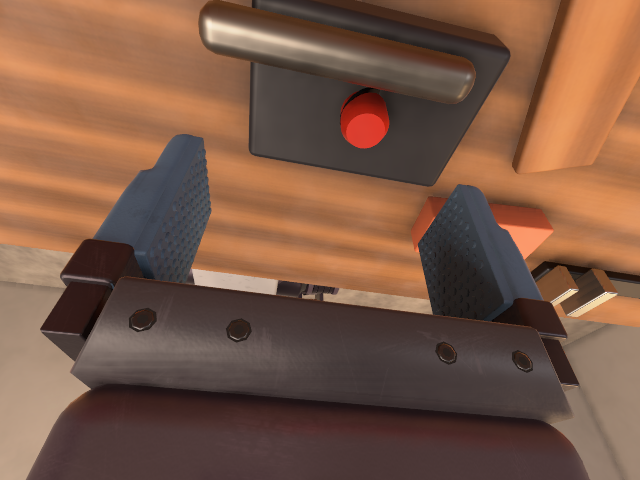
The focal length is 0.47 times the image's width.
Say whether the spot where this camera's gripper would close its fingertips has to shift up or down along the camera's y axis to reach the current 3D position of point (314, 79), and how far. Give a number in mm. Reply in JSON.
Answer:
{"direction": "up", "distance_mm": 68}

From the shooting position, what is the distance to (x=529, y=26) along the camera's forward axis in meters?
0.170

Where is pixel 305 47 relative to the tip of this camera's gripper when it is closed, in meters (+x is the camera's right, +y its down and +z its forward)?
(-0.009, -0.067, 0.008)

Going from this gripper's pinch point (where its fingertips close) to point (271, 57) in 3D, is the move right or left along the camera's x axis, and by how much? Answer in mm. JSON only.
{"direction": "left", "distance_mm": 25}

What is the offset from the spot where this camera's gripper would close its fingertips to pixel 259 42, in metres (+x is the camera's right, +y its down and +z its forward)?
(-0.029, -0.068, 0.007)

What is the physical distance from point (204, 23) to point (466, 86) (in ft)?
0.393

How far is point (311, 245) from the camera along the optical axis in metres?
0.316

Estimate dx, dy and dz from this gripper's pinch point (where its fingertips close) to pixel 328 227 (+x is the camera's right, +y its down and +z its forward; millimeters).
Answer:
(5, 5, 165)

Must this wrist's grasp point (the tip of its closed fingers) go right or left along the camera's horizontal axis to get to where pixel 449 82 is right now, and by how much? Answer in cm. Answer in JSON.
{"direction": "right", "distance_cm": 5.7}

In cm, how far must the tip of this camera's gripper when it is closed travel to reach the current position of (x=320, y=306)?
7.0

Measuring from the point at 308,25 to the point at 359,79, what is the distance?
1.24 inches

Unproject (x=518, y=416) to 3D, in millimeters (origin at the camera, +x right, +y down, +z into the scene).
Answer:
(40, 35, 64)

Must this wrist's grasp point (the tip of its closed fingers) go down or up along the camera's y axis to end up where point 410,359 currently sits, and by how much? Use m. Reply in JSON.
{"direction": "down", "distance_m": 0.041}

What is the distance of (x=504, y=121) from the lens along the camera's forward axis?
8.30 inches

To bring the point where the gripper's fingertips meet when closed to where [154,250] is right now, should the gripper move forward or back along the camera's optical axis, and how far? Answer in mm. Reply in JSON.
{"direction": "back", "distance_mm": 51}

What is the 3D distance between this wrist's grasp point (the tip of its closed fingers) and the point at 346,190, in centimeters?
13.4

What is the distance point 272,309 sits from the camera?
66 millimetres

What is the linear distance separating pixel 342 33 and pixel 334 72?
0.61 inches

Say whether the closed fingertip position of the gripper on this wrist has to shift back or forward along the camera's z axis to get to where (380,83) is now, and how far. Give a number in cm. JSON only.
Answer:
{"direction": "forward", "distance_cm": 1.9}

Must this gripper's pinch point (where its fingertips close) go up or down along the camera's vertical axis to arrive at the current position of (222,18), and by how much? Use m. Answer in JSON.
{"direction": "up", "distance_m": 0.075}
